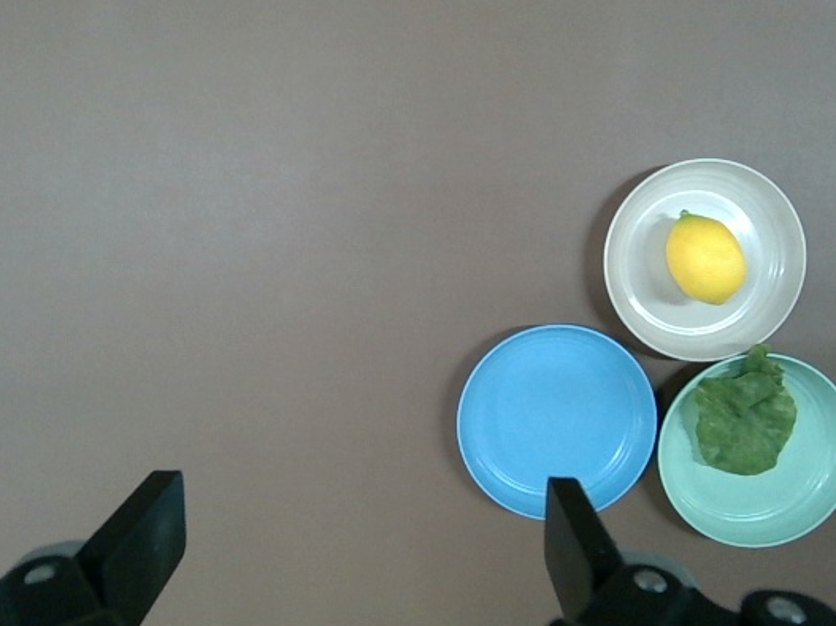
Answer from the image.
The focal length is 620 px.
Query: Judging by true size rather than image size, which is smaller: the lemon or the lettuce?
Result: the lemon
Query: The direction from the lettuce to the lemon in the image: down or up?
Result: up
